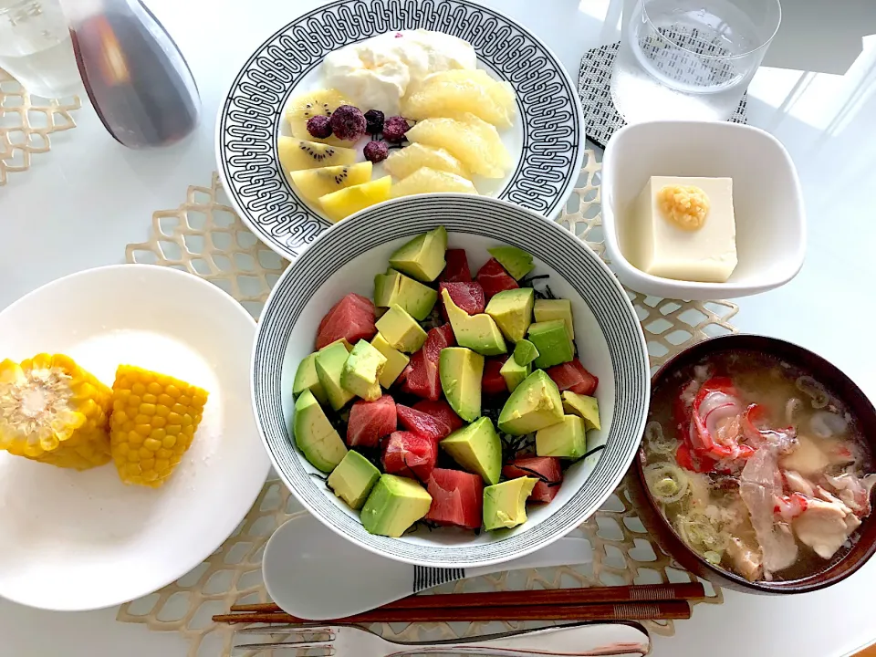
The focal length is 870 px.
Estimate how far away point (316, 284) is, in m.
0.397
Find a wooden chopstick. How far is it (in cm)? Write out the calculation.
Location: (486, 613)
Edge pixels: (213, 617), (687, 610)
Size in pixels = sqrt((687 - 213)**2 + (617 - 610)**2) = 474 px
True size ~ 21.5 cm
Distance from the camera = focal length * true size / size in pixels = 870 * 21.5 / 474 = 39.5 cm
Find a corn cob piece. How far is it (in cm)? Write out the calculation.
Location: (151, 423)
Edge pixels: (142, 484), (160, 374)
Size in pixels = sqrt((160 - 142)**2 + (484 - 374)**2) = 111 px
True size ~ 5.1 cm
Distance from the camera = focal length * true size / size in pixels = 870 * 5.1 / 111 = 40.0 cm
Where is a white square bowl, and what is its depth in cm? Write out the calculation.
Location: (750, 201)
Edge pixels: (606, 151), (805, 245)
Size in pixels = sqrt((805 - 606)**2 + (245 - 151)**2) = 220 px
True size ~ 11.5 cm
Distance from the camera = focal length * true size / size in pixels = 870 * 11.5 / 220 = 45.5 cm
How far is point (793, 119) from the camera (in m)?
0.536
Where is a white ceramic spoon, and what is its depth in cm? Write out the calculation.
Location: (363, 573)
Edge pixels: (262, 573), (590, 559)
Size in pixels = sqrt((590 - 262)**2 + (573 - 559)**2) = 328 px
True size ~ 14.9 cm
Distance from the camera = focal length * true size / size in pixels = 870 * 14.9 / 328 = 39.5 cm
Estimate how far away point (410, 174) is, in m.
0.489
